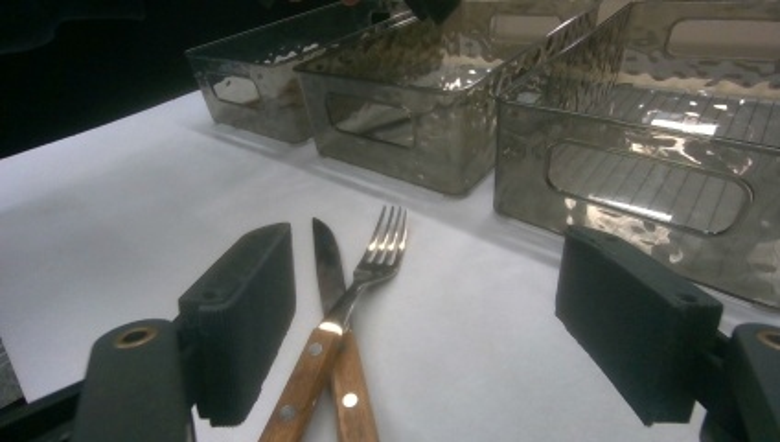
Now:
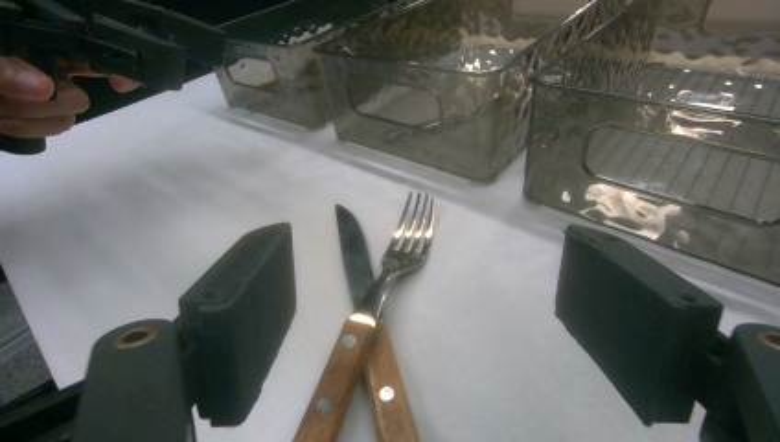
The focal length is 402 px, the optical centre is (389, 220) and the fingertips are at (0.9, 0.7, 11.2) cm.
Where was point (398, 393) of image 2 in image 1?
[361, 399]
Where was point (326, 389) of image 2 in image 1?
[290, 396]
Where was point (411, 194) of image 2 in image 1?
[385, 208]
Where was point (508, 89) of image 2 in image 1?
[477, 107]
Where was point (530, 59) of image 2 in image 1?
[499, 79]
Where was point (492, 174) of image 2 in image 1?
[464, 188]
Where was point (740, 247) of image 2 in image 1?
[694, 258]
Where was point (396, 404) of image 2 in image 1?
[358, 410]
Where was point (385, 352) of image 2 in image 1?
[351, 360]
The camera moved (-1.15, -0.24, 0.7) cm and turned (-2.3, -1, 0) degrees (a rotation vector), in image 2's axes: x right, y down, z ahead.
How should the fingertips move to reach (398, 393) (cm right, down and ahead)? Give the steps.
Match in image 1: (361, 399)
Lens distortion: small
With the camera's turn undone = (361, 399) rotated by (2.3, 1, 0) degrees = (368, 380)
Parallax in x = 368 − 398 = -30 px
Pixels from centre = 368 − 389 = -21 px
Depth = (focal length × move right − pixels from centre × move ahead) / parallax = (402 × (-1.15) − (-21) × 0.7) / (-30) = (-462.3 − (-14.7)) / (-30) = -447.6 / (-30) = 14.9 cm
Right of the camera = (x − centre x) × depth / focal length = (398 − 389) × 14.9 / 402 = 0.3 cm
Down from the camera = (y − centre y) × depth / focal length = (393 − 220) × 14.9 / 402 = 6.4 cm
Offset = (right, down, depth) − fingertips = (0.3, 6.4, 14.9) − (0.9, 0.7, 11.2) = (-0.6, 5.7, 3.7) cm
Would closing now pinch that exact spot? no
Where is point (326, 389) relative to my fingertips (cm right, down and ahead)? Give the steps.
Match in image 1: (290, 396)
Lens distortion: small
With the camera's turn undone = (290, 396) rotated by (2.3, 1, 0) degrees = (299, 376)
Parallax in x = 299 − 326 = -27 px
Pixels from centre = 299 − 389 = -90 px
Depth = (focal length × move right − pixels from centre × move ahead) / parallax = (402 × (-1.15) − (-90) × 0.7) / (-27) = (-462.3 − (-63)) / (-27) = -399.3 / (-27) = 14.8 cm
Right of the camera = (x − centre x) × depth / focal length = (326 − 389) × 14.8 / 402 = -2.3 cm
Down from the camera = (y − centre y) × depth / focal length = (389 − 220) × 14.8 / 402 = 6.2 cm
Offset = (right, down, depth) − fingertips = (-2.3, 6.2, 14.8) − (0.9, 0.7, 11.2) = (-3.2, 5.5, 3.6) cm
Would closing now pinch that exact spot? no
